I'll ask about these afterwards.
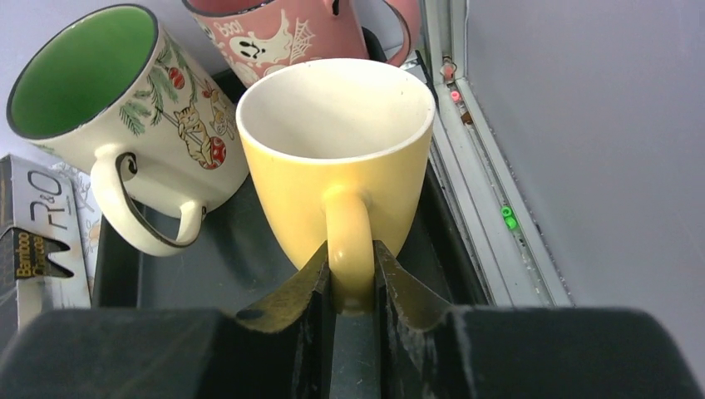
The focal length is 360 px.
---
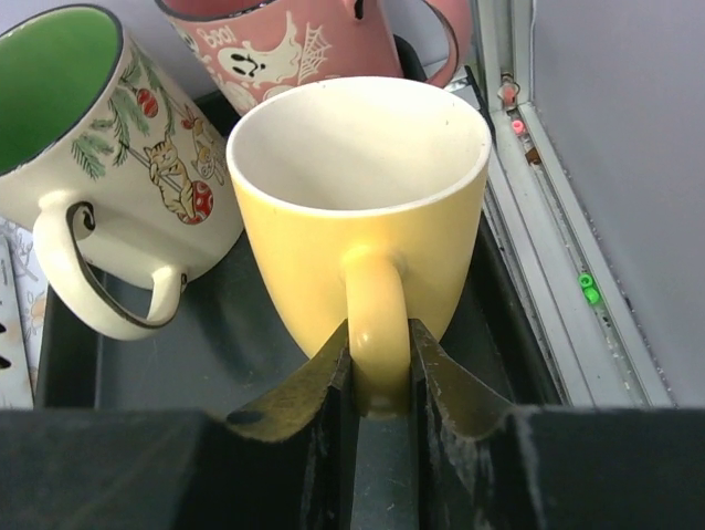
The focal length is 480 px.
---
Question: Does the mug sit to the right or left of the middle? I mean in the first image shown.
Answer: Left

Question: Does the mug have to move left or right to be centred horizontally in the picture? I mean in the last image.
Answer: Right

